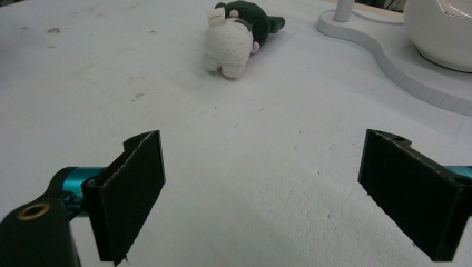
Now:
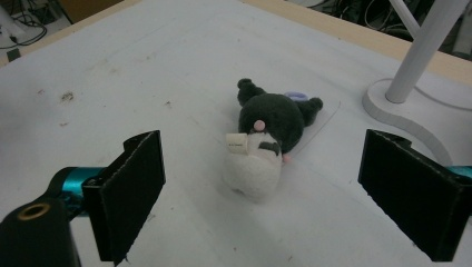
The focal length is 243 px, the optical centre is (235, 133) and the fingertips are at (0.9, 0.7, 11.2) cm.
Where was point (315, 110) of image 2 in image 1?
[279, 24]
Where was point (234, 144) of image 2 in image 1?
[214, 16]
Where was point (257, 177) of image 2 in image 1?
[233, 39]
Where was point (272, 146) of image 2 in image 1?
[244, 22]
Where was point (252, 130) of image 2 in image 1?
[228, 16]
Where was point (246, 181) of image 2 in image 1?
[224, 42]
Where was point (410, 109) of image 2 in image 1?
[352, 25]
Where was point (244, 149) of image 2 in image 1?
[222, 19]
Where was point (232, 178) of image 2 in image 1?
[212, 47]
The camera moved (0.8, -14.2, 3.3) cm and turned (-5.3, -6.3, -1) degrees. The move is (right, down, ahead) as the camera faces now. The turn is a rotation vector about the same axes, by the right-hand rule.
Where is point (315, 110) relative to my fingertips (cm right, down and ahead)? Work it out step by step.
In image 1: (279, 24)
Lens distortion: small
Corrected for the turn = (279, 24) rotated by (5.3, 6.3, 1) degrees = (312, -7)
Disparity in y = -7 - 110 = -117 px
Pixels from centre = -7 - 133 = -140 px
Depth = (focal length * move down - pixels from centre * move ahead) / disparity = (243 * (-14.2) - (-140) * 3.3) / (-117) = (-3450.6 - (-462)) / (-117) = -2988.6 / (-117) = 25.5 cm
Right of the camera = (x - centre x) * depth / focal length = (315 - 235) * 25.5 / 243 = 8.4 cm
Down from the camera = (y - centre y) * depth / focal length = (110 - 133) * 25.5 / 243 = -2.4 cm
From the fingertips = (right, down, depth) - fingertips = (8.4, -2.4, 25.5) - (0.9, 0.7, 11.2) = (7.5, -3.1, 14.3) cm
If I closed now, would that point be between the fingertips? no
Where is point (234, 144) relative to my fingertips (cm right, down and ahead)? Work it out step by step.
In image 1: (214, 16)
Lens distortion: small
Corrected for the turn = (214, 16) rotated by (5.3, 6.3, 1) degrees = (243, -13)
Disparity in y = -13 - 144 = -157 px
Pixels from centre = -13 - 133 = -146 px
Depth = (focal length * move down - pixels from centre * move ahead) / disparity = (243 * (-14.2) - (-146) * 3.3) / (-157) = (-3450.6 - (-481.8)) / (-157) = -2968.8 / (-157) = 18.9 cm
Right of the camera = (x - centre x) * depth / focal length = (234 - 235) * 18.9 / 243 = -0.1 cm
Down from the camera = (y - centre y) * depth / focal length = (144 - 133) * 18.9 / 243 = 0.9 cm
From the fingertips = (right, down, depth) - fingertips = (-0.1, 0.9, 18.9) - (0.9, 0.7, 11.2) = (-1.0, 0.2, 7.7) cm
If I closed now, would that point be between the fingertips? no
